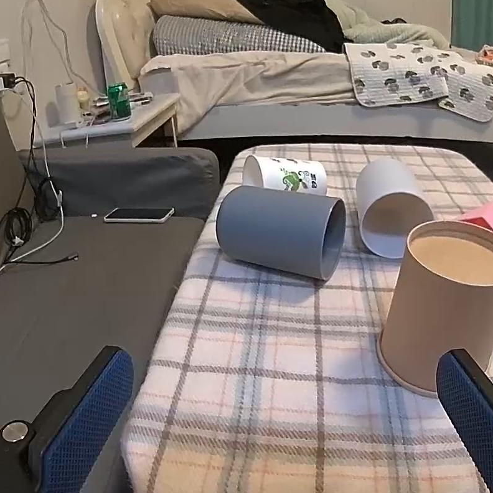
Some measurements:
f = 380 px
> If a background remover erased everything farther away than the nearer of the brown paper cup seen at x=458, y=274 and the printed white cup seen at x=264, y=173, would the brown paper cup seen at x=458, y=274 be erased?
No
> For a person standing opposite the camera and facing it, which side of the brown paper cup seen at x=458, y=274 is the grey cup seen at x=292, y=231 on from their point of view, left or right?
Right
> Turn this picture upside down. Is the brown paper cup seen at x=458, y=274 then on the right or left of the grey cup seen at x=292, y=231?
Left
> Considering only the brown paper cup seen at x=458, y=274 and the printed white cup seen at x=264, y=173, is the printed white cup seen at x=264, y=173 in the background or the foreground?
The background
